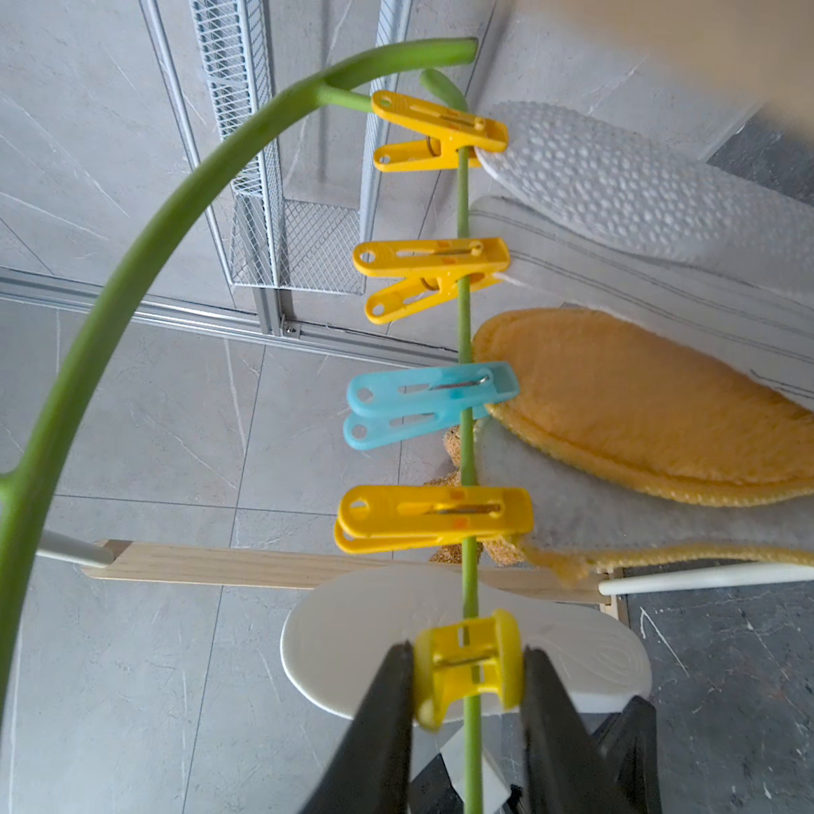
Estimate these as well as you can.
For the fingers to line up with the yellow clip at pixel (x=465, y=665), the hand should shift 0.002 metres left.
